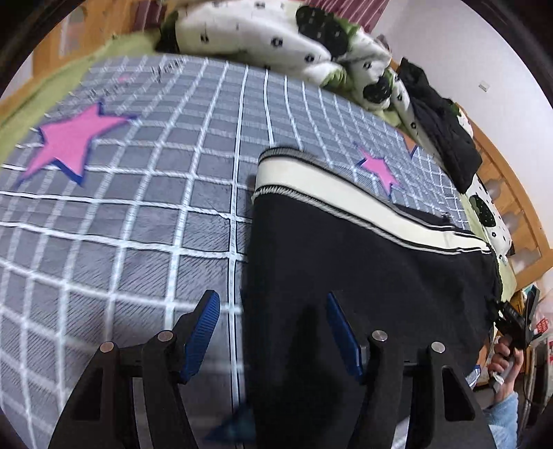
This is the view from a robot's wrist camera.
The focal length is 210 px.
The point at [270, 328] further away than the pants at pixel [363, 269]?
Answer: no
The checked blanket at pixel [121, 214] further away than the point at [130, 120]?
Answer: no
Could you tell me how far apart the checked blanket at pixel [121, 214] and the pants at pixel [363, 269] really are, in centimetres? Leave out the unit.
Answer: 19.8
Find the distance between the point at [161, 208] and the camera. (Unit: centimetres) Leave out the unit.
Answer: 15.2
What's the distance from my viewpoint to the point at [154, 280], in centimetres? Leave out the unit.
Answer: 12.5
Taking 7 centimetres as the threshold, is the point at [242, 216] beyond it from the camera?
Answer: yes
